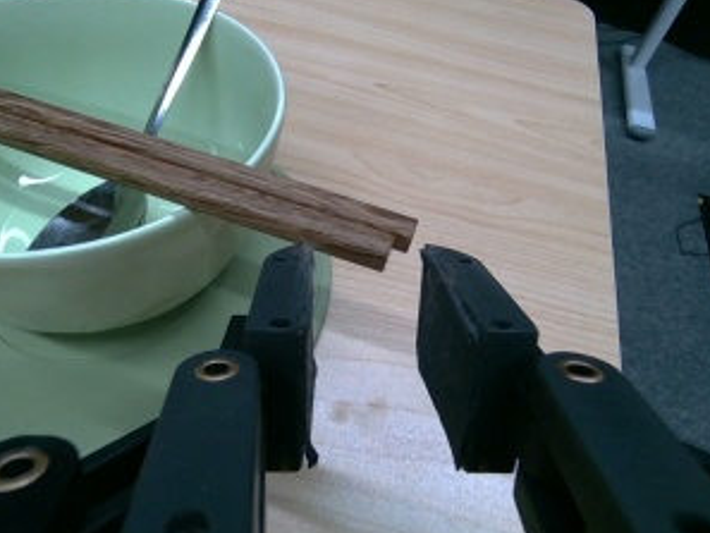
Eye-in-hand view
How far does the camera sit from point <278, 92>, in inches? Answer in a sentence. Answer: The camera sees point <278, 92> at a depth of 5.7 in.
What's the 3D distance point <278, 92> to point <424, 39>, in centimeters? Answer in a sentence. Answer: The real-world distance between point <278, 92> and point <424, 39> is approximately 20.6 cm.
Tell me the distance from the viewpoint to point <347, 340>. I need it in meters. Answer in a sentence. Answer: From where the picture was taken, point <347, 340> is about 0.179 m away.
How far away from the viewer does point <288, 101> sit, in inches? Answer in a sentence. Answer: Looking through the camera, point <288, 101> is about 10.3 in away.
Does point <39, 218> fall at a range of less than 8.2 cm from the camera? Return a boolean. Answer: False
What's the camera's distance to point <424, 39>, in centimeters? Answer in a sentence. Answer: Point <424, 39> lies at roughly 32.0 cm from the camera.
